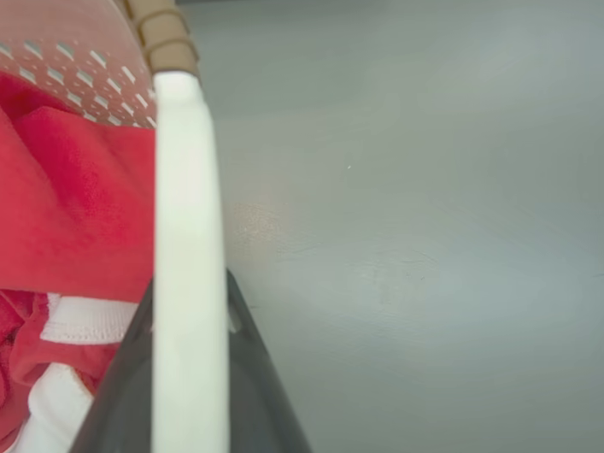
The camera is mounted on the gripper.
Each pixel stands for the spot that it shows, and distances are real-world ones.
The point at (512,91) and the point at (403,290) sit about 19.8 cm from each other.
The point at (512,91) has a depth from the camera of 41.9 cm.
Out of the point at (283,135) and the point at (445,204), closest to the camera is the point at (283,135).
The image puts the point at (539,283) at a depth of 38.5 cm.
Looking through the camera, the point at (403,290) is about 36.9 cm away.
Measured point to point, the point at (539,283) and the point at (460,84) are 18.2 cm apart.
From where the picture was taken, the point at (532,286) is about 38.4 cm away.
